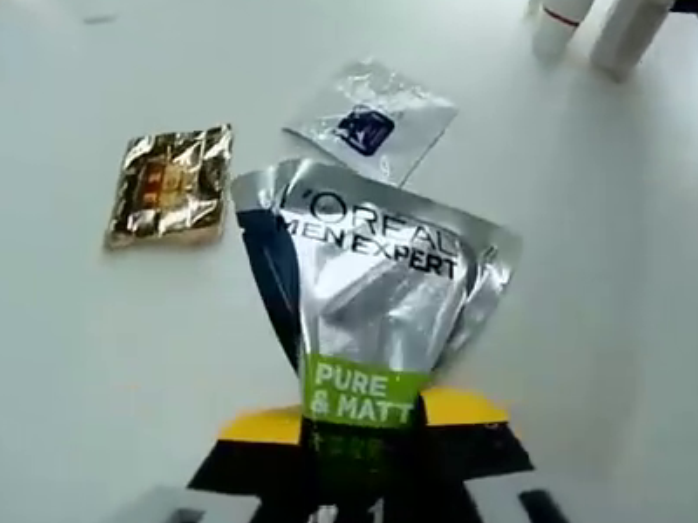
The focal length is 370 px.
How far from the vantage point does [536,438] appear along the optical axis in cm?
12.2

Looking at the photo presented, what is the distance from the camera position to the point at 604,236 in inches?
5.81

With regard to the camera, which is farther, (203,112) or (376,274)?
(203,112)

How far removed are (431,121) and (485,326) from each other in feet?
0.329

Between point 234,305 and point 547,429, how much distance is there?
5.37 inches

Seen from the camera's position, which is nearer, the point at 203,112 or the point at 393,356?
the point at 393,356

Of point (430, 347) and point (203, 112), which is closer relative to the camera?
point (430, 347)

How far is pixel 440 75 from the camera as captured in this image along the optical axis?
178 millimetres

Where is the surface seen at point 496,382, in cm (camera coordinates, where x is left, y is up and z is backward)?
(-5.7, -4.8, -13.0)

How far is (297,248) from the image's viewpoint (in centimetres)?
10.5

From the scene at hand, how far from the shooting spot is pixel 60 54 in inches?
8.11

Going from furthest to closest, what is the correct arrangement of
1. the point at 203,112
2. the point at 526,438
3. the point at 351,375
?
the point at 203,112
the point at 526,438
the point at 351,375

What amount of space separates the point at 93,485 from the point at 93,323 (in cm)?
7.9

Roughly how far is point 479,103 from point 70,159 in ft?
0.778

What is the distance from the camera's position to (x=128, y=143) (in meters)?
0.169

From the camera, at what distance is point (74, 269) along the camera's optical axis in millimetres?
146

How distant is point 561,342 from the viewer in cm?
13.3

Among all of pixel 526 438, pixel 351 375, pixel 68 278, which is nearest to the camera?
pixel 351 375

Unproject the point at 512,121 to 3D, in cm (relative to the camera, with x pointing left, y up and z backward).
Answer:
(-8.6, 7.1, -16.8)

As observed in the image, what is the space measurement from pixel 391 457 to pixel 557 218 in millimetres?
126

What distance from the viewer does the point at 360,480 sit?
0.303 feet

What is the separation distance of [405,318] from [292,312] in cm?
3.3

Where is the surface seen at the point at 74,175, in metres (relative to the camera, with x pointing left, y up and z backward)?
(0.158, 0.046, -0.164)
